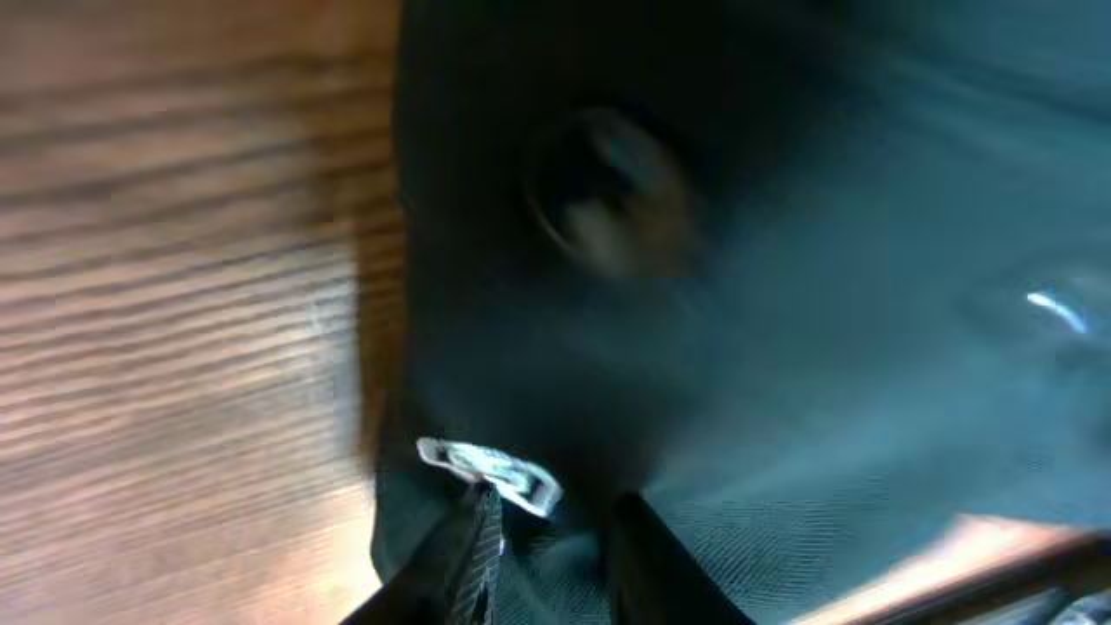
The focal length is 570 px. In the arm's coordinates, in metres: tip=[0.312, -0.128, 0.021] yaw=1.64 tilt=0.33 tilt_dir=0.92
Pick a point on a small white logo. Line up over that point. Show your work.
Small white logo: at (490, 473)
Where the gripper would land: (529, 430)
Error right in the image ≈ -0.009 m
Error up in the image ≈ -0.007 m
Image right, in the arm's axes = (cos(yaw), sin(yaw)) = (cos(1.64), sin(1.64)) = (-0.069, 0.998)
Image up, in the arm's axes = (-sin(yaw), cos(yaw)) = (-0.998, -0.069)
Move = error right × image right + error up × image up = -0.009 × (-0.069, 0.998) + (-0.007) × (-0.998, -0.069) = (0.008, -0.008) m
Goal = tip + move = (0.312, -0.128) + (0.008, -0.008) = (0.320, -0.136) m
Distance to move = √(0.008² + (-0.008)²) = 0.011 m
Lined up before moving (within 0.02 m)? 0.011 < 0.02, so yes
